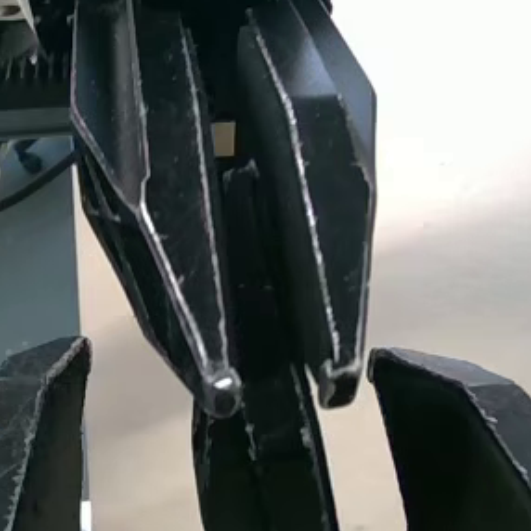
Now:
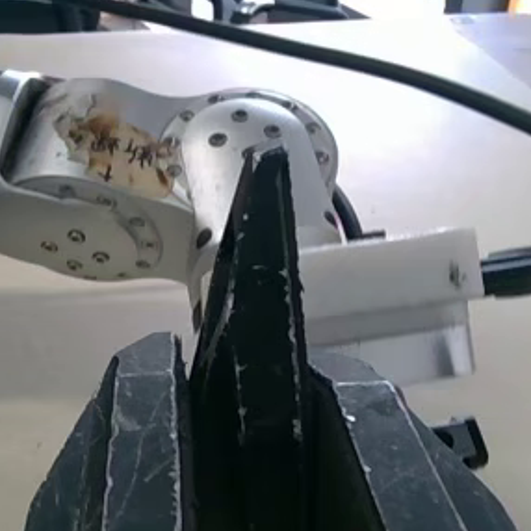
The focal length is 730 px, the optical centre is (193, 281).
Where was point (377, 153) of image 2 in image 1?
[433, 98]
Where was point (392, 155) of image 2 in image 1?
[448, 95]
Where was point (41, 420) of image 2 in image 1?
hidden
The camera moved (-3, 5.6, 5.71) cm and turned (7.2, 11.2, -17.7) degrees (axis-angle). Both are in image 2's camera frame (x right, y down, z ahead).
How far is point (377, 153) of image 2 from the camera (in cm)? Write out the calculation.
Same point in image 1: (433, 98)
Lens distortion: small
With the camera's turn undone = (433, 98) rotated by (-7.2, -11.2, 17.7) degrees = (309, 253)
Shift in y = 253 - 153 = 100 px
Pixels from centre = 253 - 281 = -28 px
Depth = (focal length * move down - pixels from centre * move ahead) / shift = (730 * 5.6 - (-28) * 5.71) / 100 = (4088 - (-159.88)) / 100 = 4247.88 / 100 = 42.5 cm
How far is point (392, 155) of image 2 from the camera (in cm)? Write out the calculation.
Same point in image 1: (448, 95)
Lens distortion: small
With the camera's turn undone = (448, 95) rotated by (-7.2, -11.2, 17.7) degrees = (322, 255)
Shift in y = 255 - 155 = 100 px
Pixels from centre = 255 - 281 = -26 px
Depth = (focal length * move down - pixels from centre * move ahead) / shift = (730 * 5.6 - (-26) * 5.71) / 100 = (4088 - (-148.46)) / 100 = 4236.46 / 100 = 42.4 cm
